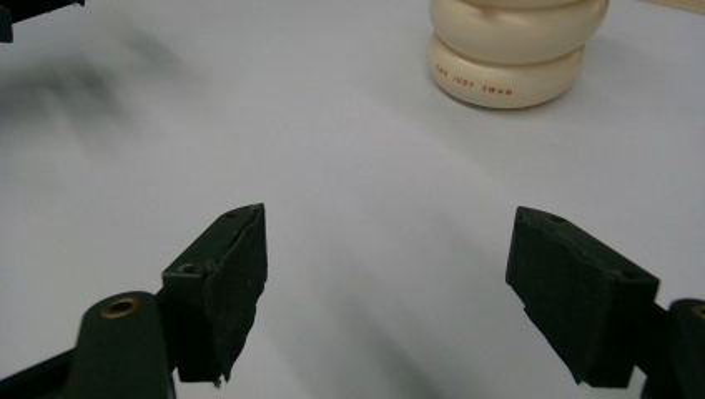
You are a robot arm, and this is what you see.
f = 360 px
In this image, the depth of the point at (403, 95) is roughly 254 mm.
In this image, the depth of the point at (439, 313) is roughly 158 mm.
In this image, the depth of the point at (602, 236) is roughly 171 mm.
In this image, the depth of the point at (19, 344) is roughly 173 mm.
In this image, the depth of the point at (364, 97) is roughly 259 mm.
